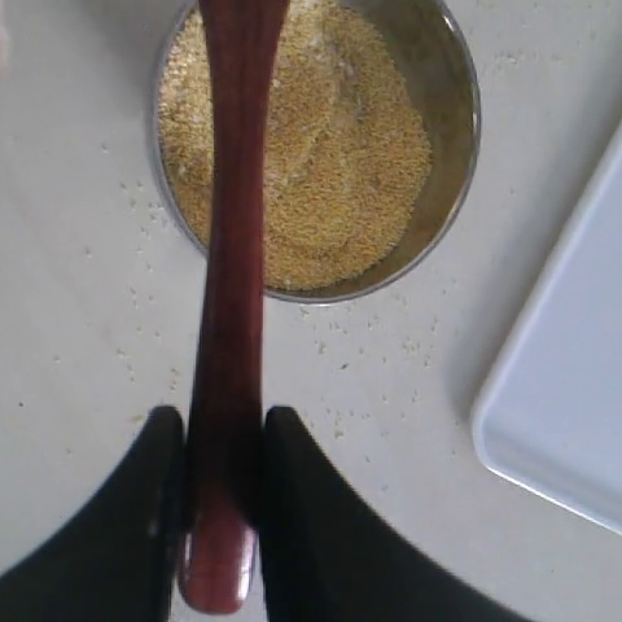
(1) In 3D, how far are the fingertips from the spoon seen at (235, 195) (m)? Return JSON.
Solution: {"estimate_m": 0.049}
